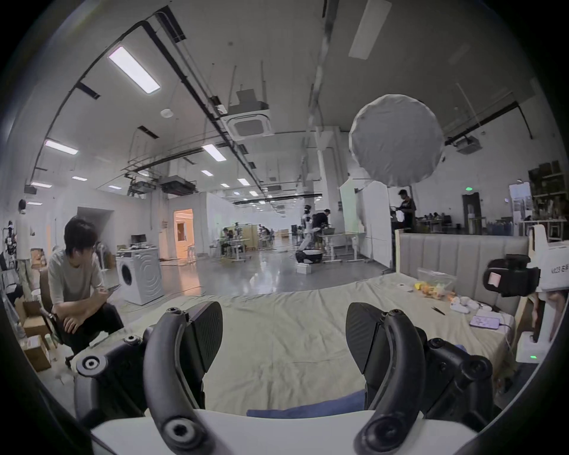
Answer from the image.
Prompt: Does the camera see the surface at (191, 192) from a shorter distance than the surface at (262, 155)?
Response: yep

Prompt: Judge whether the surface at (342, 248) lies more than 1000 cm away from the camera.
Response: nope

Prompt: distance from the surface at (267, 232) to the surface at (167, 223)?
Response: Close to 487 cm.

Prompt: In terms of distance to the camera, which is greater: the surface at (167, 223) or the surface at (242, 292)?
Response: The more distant is the surface at (167, 223).

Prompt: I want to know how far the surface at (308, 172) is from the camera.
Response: It's 786 cm away.

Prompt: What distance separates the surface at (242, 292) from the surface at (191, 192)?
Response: ~641 cm

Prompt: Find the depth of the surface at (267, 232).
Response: 754 cm or so.

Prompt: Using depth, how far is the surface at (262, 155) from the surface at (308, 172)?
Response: approx 259 cm

